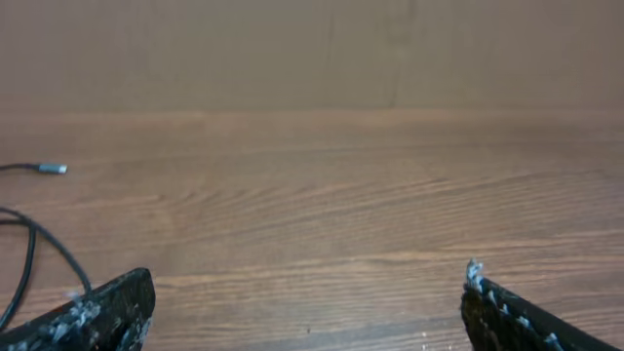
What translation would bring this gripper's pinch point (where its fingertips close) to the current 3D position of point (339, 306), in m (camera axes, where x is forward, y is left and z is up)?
(0.167, -0.023, -0.074)

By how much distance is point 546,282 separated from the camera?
295mm

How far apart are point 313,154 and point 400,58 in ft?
0.928

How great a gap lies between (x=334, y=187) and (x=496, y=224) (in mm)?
191

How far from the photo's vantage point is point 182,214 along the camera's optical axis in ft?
1.129

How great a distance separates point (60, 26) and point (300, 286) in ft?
1.743

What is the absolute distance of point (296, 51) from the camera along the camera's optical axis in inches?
21.93

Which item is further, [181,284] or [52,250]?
[52,250]

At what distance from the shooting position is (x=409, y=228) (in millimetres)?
345

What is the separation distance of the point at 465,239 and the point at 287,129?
12.57 inches

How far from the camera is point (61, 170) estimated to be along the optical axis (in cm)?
39.1

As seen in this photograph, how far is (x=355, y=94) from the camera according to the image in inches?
24.45

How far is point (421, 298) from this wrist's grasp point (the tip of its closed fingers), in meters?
0.214

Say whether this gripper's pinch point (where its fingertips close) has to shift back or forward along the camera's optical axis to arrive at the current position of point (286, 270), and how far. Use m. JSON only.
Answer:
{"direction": "forward", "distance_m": 0.194}

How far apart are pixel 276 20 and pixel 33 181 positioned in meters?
0.409

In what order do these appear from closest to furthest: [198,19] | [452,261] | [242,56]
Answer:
[452,261]
[198,19]
[242,56]

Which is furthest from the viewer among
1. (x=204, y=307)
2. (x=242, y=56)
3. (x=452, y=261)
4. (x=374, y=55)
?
(x=374, y=55)

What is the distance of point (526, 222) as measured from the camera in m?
0.366

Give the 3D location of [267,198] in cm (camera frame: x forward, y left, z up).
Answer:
(37.5, 5.3, -2.6)

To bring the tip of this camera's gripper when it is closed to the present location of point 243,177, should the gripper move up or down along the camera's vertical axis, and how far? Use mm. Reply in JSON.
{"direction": "up", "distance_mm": 31}

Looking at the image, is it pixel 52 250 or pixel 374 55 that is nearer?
pixel 52 250

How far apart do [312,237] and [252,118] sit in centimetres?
30.7

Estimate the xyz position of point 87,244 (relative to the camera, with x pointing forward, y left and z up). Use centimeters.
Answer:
(30.2, 21.7, -6.5)

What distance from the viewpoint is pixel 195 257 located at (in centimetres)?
29.5

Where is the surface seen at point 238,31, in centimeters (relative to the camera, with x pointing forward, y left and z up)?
(52.3, 12.3, 24.0)

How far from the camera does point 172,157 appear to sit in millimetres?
438

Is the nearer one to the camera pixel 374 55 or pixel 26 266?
pixel 26 266
